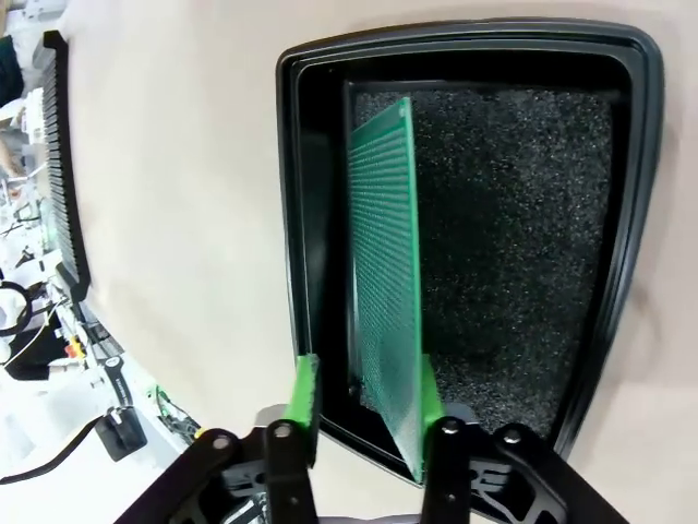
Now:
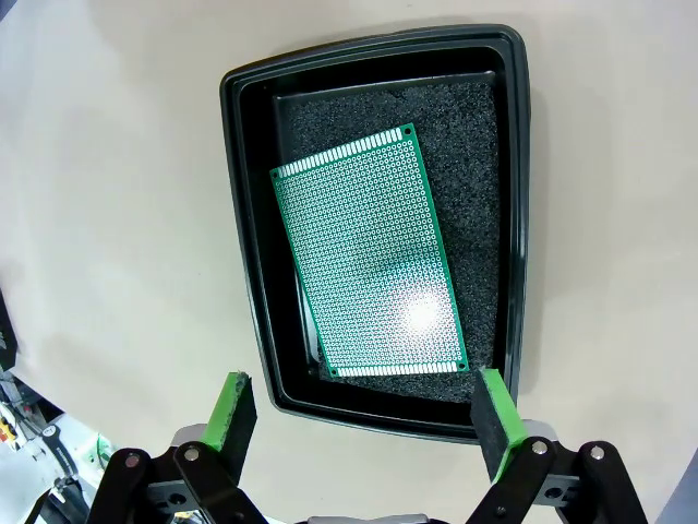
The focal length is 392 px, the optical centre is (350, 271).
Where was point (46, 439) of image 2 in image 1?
[108, 369]
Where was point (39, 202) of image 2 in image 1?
[116, 153]
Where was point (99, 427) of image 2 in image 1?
[154, 376]
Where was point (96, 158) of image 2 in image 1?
[167, 120]
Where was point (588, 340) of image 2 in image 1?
[655, 440]
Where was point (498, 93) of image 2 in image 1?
[619, 116]
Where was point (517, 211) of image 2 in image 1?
[615, 289]
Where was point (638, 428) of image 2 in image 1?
out of view
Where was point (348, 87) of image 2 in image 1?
[431, 81]
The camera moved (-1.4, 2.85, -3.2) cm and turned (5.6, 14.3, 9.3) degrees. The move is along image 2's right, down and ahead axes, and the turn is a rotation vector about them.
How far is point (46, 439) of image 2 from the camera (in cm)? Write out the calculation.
In image 1: (108, 369)
Lens distortion: too large to triangulate
Depth ~ 62.1 cm
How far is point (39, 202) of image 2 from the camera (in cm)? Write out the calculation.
In image 1: (116, 153)
Lens distortion: too large to triangulate
Depth ~ 32.5 cm
